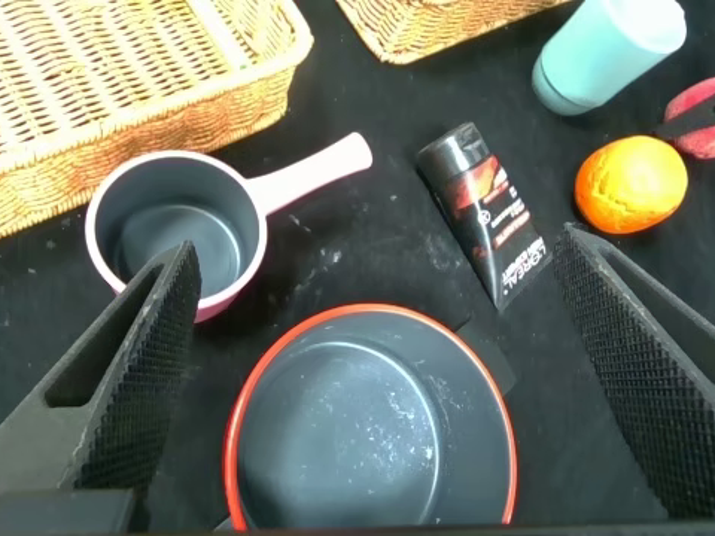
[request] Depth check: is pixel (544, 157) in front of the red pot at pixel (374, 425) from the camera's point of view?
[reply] No.
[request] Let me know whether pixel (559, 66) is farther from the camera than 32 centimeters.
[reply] Yes.
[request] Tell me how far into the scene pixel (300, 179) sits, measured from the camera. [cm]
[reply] 27.0 centimeters.
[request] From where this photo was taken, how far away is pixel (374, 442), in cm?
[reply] 29.3 centimeters.
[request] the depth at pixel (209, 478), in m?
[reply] 0.254 meters.
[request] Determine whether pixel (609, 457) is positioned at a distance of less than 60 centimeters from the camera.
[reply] Yes.
